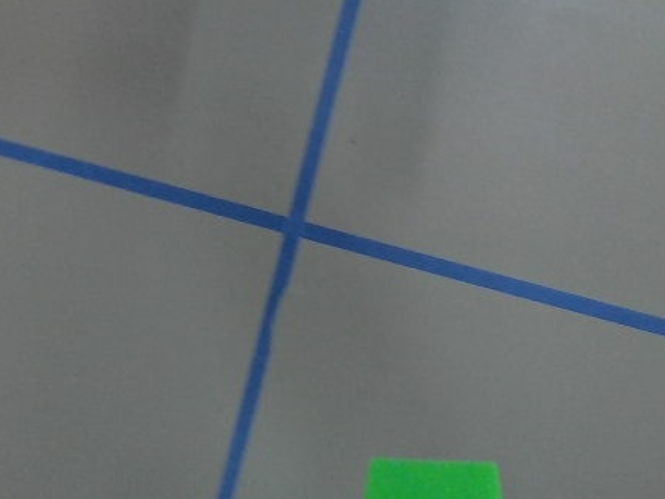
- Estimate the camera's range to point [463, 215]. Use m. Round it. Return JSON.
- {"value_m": 0.41}
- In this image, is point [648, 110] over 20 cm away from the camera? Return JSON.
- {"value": true}
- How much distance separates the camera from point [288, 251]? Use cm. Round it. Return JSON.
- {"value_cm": 42}
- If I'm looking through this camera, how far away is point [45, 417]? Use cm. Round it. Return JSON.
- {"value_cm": 44}
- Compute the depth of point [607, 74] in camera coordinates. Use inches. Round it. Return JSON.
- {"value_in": 15}
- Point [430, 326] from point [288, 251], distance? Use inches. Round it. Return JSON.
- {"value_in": 4}
